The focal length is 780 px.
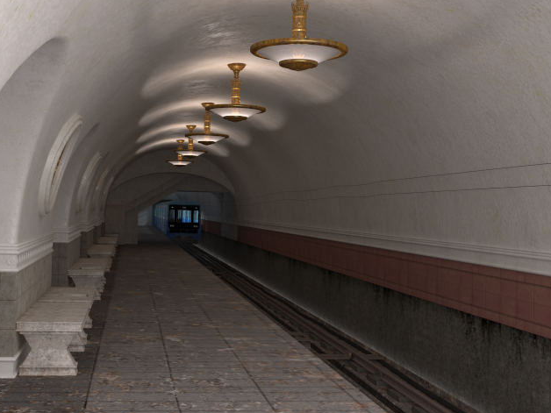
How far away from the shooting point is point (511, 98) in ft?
27.8

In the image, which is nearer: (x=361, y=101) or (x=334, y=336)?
(x=361, y=101)

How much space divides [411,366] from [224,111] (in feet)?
17.0

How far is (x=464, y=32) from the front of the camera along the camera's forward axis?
814 cm

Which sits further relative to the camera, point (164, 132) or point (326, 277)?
point (164, 132)

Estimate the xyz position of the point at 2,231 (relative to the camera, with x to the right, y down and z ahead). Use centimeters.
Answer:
(-252, 23, 702)

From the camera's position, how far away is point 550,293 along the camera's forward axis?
28.5ft

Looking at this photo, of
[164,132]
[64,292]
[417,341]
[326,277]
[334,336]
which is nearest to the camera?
[64,292]

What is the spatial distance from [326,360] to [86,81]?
829 centimetres

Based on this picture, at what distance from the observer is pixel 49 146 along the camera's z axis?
26.0 feet

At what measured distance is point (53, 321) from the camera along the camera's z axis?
722cm

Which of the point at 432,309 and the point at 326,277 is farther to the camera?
the point at 326,277

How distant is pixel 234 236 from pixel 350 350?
20.3 meters

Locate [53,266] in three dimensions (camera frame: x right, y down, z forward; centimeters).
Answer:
(-373, 101, 1290)

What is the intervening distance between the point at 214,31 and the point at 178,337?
3.94 m

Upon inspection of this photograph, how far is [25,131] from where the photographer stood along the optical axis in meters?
6.83

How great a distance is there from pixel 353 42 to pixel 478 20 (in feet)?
8.49

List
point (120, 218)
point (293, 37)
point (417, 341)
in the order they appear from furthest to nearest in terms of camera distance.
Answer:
point (120, 218) > point (417, 341) > point (293, 37)

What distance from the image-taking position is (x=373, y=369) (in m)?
12.6

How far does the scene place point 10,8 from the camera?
3.96 meters

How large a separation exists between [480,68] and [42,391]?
18.3 feet

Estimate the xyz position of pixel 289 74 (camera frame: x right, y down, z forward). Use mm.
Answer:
(225, -2204, 13040)

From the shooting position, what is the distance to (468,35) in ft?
26.8
